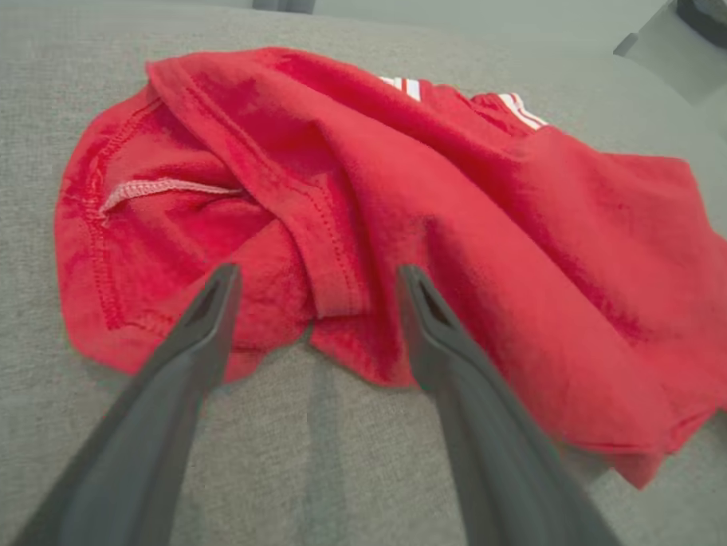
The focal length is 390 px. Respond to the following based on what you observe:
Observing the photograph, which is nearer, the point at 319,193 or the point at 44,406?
the point at 44,406

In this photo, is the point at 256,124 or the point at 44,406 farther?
the point at 256,124

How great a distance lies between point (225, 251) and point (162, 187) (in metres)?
0.040

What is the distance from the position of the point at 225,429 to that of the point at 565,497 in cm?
11.9

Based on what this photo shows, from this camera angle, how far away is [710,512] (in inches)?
8.85

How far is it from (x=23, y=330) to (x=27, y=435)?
3.8 centimetres

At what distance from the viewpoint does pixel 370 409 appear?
172 millimetres

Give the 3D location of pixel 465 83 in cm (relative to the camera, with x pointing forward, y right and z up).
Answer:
(31.2, 8.0, 14.8)

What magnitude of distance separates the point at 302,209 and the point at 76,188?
0.097m

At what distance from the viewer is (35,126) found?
0.159 m

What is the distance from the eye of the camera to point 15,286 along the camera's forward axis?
5.19 inches

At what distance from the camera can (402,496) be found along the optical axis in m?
0.162

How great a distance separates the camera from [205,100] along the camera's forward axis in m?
0.172

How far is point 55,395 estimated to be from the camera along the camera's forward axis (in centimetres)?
12.5

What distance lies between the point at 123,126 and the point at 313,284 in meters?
0.119

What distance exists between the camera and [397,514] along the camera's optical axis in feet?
0.519

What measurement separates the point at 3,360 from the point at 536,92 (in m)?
0.406

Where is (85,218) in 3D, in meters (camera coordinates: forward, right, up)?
(0.146, -0.115, 0.023)

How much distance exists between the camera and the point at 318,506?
0.147m

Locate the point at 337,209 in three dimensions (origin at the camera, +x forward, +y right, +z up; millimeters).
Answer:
(170, -11, 28)
